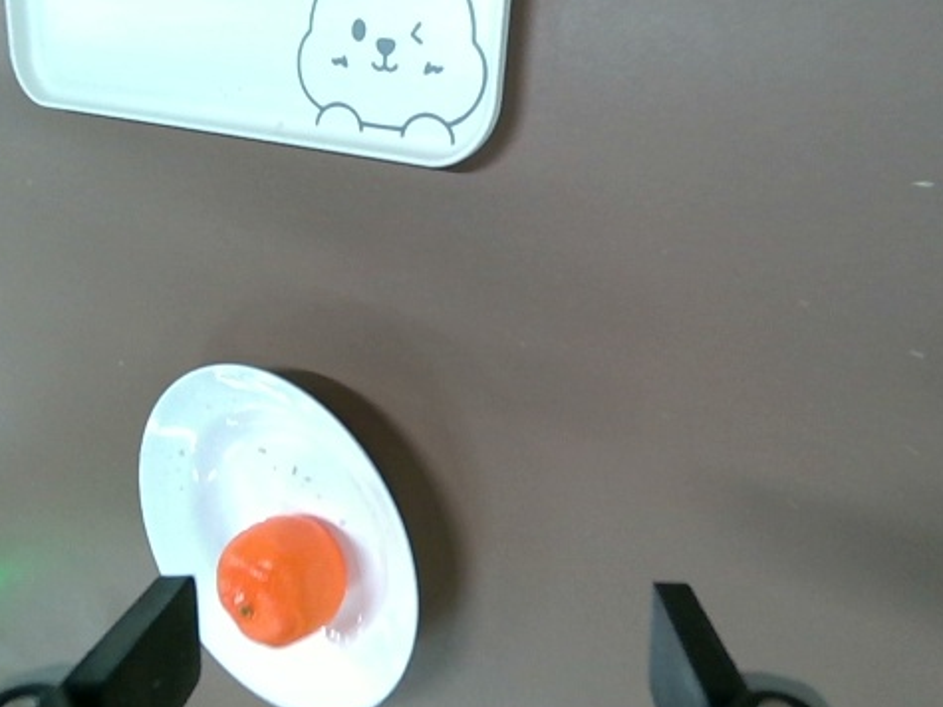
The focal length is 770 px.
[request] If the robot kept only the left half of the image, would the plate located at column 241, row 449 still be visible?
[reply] Yes.
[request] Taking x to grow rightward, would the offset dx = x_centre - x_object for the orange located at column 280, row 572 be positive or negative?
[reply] Positive.
